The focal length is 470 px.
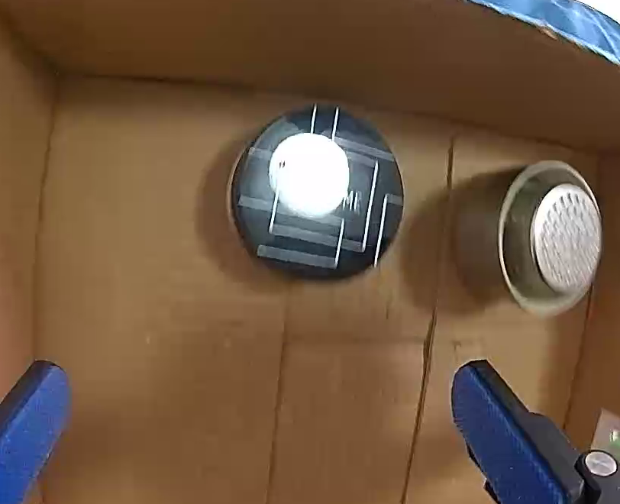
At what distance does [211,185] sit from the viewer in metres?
0.21

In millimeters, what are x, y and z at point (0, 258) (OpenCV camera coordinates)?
(-116, 4, 150)

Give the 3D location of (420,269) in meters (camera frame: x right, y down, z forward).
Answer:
(0.057, 0.009, 0.239)

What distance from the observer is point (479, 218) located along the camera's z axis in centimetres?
21.3

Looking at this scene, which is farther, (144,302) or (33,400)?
(144,302)

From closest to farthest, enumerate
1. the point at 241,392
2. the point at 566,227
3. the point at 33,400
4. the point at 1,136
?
the point at 33,400
the point at 1,136
the point at 566,227
the point at 241,392

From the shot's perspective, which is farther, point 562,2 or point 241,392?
point 562,2

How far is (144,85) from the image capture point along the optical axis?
0.20 m

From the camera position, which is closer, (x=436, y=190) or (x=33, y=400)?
(x=33, y=400)

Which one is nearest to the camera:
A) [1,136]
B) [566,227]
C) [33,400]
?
[33,400]

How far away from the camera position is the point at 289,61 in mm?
171

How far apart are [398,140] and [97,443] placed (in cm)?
21.5

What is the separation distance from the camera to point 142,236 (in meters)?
0.20

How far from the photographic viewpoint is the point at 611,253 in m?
0.25

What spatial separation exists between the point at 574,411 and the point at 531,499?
244 millimetres

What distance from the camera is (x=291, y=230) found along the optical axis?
188 mm

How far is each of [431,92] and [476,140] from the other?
0.06 m

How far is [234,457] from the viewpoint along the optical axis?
0.725 feet

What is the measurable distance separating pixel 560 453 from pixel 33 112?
0.21 meters

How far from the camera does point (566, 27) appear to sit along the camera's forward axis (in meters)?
0.25

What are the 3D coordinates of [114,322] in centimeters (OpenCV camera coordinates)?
(-8.9, 3.4, 20.2)

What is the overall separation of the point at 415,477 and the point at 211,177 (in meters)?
0.20

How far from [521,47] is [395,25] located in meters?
0.05
